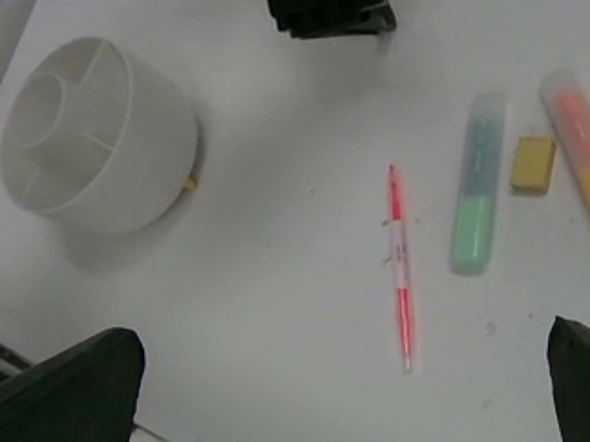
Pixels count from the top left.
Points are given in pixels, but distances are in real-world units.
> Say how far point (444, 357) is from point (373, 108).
About 7.6 inches
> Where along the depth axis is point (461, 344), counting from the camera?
About 17.5 inches
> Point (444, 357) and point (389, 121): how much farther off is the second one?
About 2.9 inches
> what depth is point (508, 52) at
About 19.0 inches
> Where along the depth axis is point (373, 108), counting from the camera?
About 21.0 inches
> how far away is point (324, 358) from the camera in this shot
About 19.5 inches
